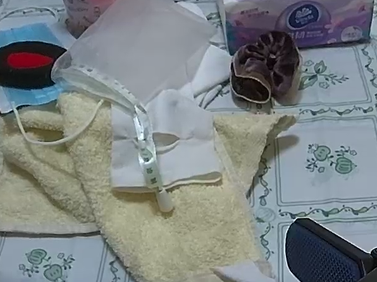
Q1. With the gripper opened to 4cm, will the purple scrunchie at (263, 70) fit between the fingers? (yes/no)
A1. no

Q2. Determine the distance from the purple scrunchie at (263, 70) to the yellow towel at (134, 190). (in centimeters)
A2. Straight line: 13.6cm.

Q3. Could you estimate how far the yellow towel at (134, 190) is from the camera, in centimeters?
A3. The camera is 31.9cm from the yellow towel at (134, 190).

